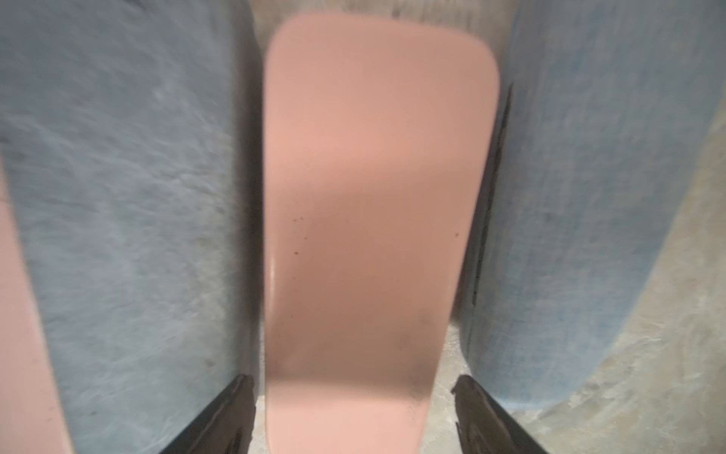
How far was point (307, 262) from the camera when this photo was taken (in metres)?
0.078

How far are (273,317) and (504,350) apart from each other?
0.086 meters

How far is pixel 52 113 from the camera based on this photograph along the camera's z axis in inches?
2.66

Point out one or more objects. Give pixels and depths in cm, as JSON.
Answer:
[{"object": "pink case", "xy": [377, 157], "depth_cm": 7.3}]

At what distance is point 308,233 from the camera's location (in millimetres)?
76

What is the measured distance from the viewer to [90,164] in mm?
71

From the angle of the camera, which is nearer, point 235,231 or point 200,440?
point 200,440

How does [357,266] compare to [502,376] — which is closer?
[357,266]

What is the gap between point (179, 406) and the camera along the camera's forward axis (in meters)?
0.095

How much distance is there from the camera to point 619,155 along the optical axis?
0.073 metres

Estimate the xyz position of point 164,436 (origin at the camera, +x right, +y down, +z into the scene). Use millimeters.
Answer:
(-75, 73, 100)

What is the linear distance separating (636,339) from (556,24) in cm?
15.6

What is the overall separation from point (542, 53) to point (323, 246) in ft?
0.263

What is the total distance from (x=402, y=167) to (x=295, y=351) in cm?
6.5

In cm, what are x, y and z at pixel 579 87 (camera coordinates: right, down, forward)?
(6.2, -3.8, 6.9)

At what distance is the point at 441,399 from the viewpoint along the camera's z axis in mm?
142

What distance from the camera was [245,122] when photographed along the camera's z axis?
2.97 inches
